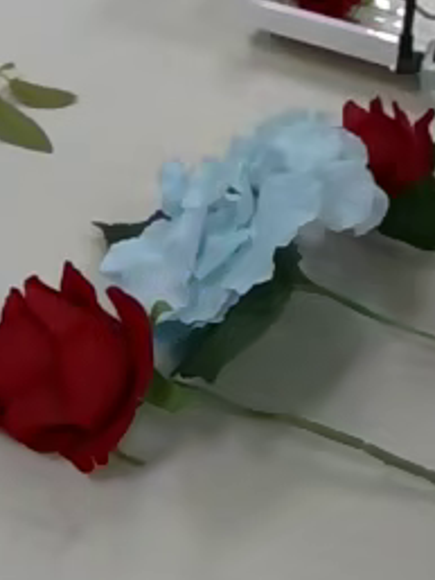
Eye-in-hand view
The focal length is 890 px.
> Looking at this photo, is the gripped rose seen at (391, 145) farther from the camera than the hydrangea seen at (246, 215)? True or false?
True.
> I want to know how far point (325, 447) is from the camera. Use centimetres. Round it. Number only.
44
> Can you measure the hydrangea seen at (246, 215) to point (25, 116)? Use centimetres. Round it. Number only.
25
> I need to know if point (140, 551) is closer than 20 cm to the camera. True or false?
False.
